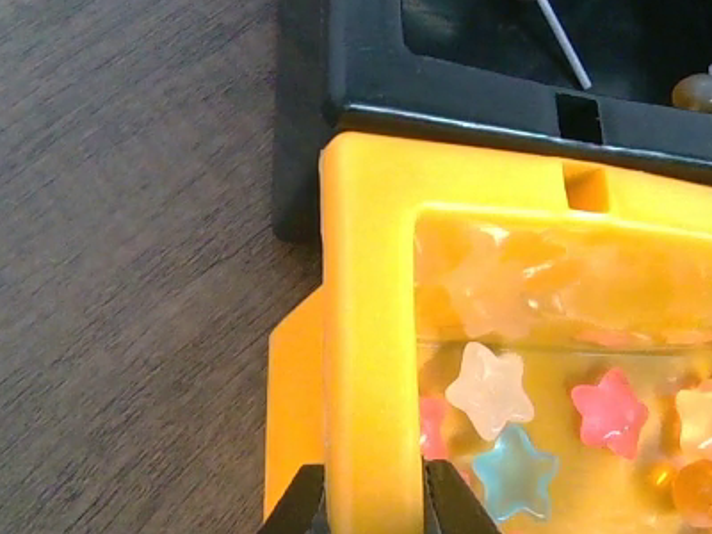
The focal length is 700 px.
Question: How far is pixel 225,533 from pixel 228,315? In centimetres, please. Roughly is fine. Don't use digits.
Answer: four centimetres

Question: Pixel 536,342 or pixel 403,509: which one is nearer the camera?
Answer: pixel 403,509

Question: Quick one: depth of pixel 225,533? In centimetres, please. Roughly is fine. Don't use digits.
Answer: fourteen centimetres

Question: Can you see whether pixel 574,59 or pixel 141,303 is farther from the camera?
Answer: pixel 574,59

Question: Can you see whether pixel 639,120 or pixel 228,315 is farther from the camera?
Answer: pixel 228,315

